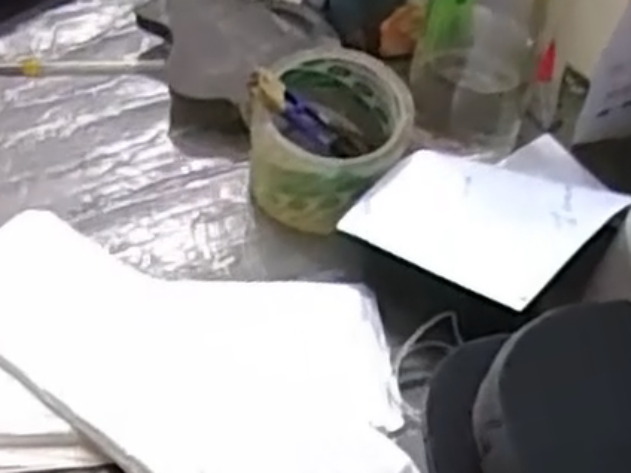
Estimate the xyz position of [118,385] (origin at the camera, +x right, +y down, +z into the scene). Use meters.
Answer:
(-0.100, 0.076, 0.540)

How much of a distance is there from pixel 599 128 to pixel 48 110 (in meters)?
0.34

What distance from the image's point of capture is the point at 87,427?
528 millimetres

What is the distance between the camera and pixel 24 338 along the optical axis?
549mm

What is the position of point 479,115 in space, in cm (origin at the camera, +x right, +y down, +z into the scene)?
(9.7, -7.2, 63.5)

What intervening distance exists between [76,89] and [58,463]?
0.821 ft

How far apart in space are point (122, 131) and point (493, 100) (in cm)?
22.4

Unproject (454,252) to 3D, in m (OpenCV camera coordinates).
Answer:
(0.071, 0.008, 0.546)

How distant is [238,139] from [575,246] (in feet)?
0.73

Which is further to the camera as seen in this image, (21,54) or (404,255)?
(21,54)

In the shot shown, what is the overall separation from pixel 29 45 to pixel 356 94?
0.707ft

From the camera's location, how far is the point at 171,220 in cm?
62.8

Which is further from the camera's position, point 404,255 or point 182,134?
point 182,134

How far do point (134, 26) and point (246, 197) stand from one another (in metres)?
0.15

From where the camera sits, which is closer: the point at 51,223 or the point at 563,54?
the point at 51,223

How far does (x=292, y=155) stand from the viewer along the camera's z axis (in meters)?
0.59

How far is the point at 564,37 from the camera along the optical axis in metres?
0.66

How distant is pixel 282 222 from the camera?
2.054 feet

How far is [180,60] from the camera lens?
26.19 inches

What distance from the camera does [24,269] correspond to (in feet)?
1.89

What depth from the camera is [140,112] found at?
66.5 cm
